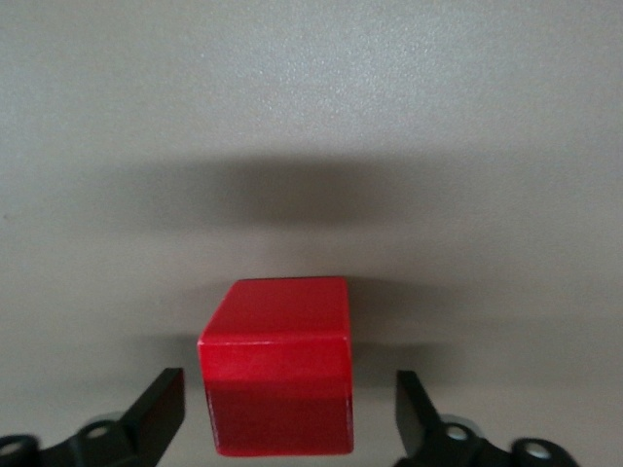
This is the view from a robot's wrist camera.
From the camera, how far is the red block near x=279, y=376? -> About 12.3 cm
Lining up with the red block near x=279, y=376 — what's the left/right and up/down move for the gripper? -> Left 0.1 cm / up 2.1 cm
